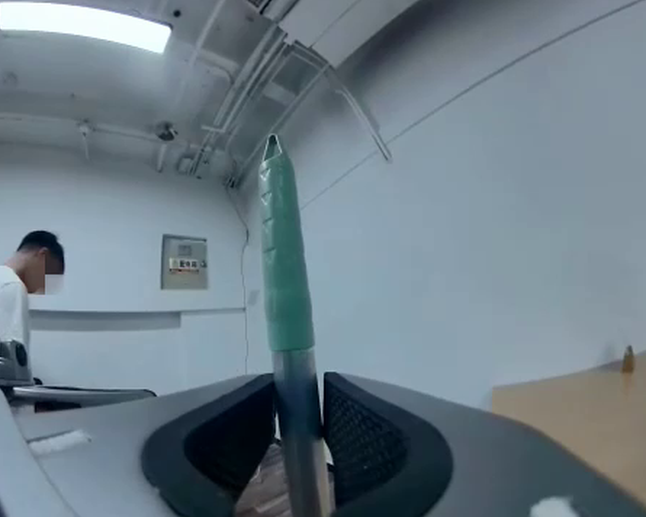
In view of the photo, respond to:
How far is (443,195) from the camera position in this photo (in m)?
1.041

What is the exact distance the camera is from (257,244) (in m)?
2.258

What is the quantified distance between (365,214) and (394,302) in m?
0.566

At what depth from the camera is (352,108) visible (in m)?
1.471

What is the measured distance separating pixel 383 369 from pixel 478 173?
113.3 centimetres

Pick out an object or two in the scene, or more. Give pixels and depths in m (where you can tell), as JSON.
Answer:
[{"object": "green grip", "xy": [285, 267], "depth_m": 0.103}, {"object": "shaft", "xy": [293, 440]}]

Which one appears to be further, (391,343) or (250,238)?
(250,238)

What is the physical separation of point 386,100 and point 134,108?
6.738 feet

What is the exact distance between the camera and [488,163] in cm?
88.6

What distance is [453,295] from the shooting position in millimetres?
969

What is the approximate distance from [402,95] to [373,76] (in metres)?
0.355

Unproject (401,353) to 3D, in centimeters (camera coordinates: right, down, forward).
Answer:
(43.0, 50.7, 110.4)

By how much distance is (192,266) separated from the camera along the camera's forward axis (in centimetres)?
191.7

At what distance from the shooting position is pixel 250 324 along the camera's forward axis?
82.67 inches

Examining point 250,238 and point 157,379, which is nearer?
point 157,379

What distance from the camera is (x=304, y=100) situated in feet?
6.114

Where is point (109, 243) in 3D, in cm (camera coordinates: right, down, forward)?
(-184.5, -15.5, 140.7)

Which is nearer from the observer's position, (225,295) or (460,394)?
(460,394)
